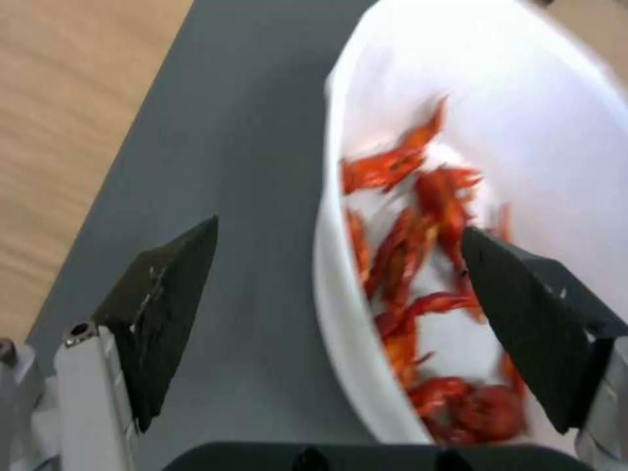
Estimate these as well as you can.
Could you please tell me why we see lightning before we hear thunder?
Light travels much faster through air than sound does.
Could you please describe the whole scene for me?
A white, rounded container holding several red-orange items that look like crayfish sits on a dark grey surface. Light wood-coloured areas are visible beyond the grey surface, and the black fingers of a gripper reach in from the edges. The picture is rather blurry.
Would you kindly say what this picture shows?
It shows a gripper with black fingers positioned around the side of a white container with red, crayfish-like items inside.
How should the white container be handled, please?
Grip its rim gently and keep it level so that nothing inside spills out.
between the surface at (99, 125) and the bowl at (498, 131) which is further from camera
The bowl at (498, 131).
